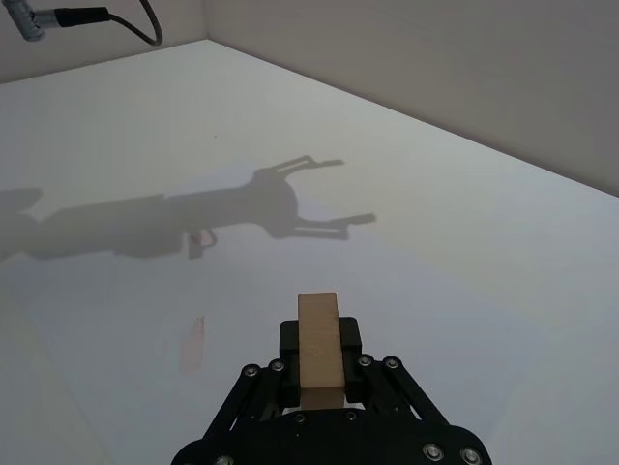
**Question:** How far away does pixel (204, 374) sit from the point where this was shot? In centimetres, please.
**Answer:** 21.0 centimetres.

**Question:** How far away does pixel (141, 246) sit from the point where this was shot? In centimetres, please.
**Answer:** 28.4 centimetres.

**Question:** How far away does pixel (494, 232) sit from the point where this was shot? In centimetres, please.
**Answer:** 29.9 centimetres.

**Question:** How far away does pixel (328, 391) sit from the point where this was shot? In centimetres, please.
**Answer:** 14.1 centimetres.

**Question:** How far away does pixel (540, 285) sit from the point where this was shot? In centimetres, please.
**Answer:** 26.2 centimetres.

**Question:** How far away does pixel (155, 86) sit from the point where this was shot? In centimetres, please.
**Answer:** 50.9 centimetres.

